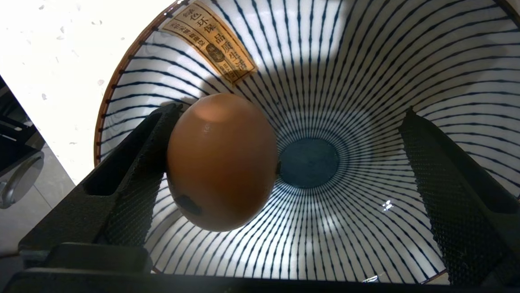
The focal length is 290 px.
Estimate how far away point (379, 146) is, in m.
0.14
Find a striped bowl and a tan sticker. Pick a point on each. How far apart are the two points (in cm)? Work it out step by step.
Striped bowl: at (373, 42), depth ≈ 11.9 cm
Tan sticker: at (197, 25), depth ≈ 11.3 cm
Offset in the image plane ≈ 7.2 cm
Depth offset = 11.9 - 11.3 = 0.6 cm
Total distance = √(offset in the image plane² + depth offset²) = √(7.2² + 0.6²) = 7.2 cm
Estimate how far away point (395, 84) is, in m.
0.13
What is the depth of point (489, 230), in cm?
7.1
